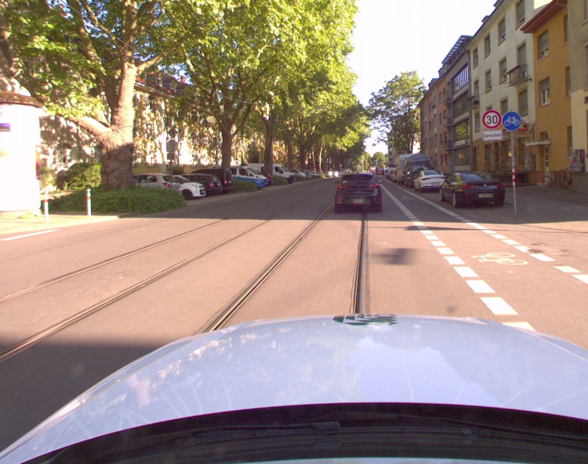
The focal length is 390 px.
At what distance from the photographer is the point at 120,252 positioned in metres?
8.45

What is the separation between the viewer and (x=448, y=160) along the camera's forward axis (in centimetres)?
4684

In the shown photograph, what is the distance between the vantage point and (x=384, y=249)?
7.31m

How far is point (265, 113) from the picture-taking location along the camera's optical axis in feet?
142

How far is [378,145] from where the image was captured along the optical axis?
2624 inches

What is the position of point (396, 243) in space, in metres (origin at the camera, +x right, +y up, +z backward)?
(2.14, -0.23, -7.88)

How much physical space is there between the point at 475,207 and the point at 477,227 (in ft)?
15.8

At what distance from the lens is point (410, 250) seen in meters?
7.16

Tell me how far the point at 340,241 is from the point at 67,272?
470 centimetres

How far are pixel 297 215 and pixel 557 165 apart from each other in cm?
1582

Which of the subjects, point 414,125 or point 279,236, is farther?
point 414,125

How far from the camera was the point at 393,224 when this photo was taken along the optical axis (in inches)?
408

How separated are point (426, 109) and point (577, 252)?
62.0 m

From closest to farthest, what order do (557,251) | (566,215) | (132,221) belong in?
(557,251) → (566,215) → (132,221)

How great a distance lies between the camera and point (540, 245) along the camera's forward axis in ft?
23.2

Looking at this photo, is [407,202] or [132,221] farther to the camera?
[407,202]

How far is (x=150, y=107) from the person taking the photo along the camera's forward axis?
43249 millimetres

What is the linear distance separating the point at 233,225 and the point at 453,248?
660cm

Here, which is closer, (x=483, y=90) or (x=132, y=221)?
(x=132, y=221)

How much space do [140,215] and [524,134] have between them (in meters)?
21.4

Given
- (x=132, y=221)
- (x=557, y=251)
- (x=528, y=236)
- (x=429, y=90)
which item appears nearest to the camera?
(x=557, y=251)

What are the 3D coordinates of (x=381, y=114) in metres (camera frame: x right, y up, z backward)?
(17.60, 22.84, -73.31)

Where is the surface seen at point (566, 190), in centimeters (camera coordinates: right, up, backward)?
(1317, 180, -1680)
